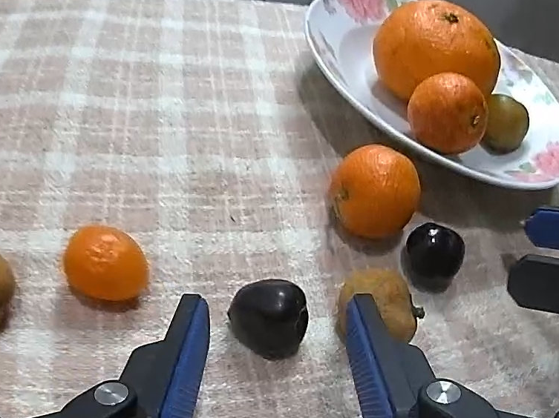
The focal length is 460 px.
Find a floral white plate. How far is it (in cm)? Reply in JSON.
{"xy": [342, 19], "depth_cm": 26.3}
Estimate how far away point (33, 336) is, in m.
0.125
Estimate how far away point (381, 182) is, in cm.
16.8
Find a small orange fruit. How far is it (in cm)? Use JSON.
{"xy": [375, 190], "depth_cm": 16.8}
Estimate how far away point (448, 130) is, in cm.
19.1
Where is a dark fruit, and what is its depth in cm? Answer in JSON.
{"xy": [268, 313], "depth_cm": 13.5}
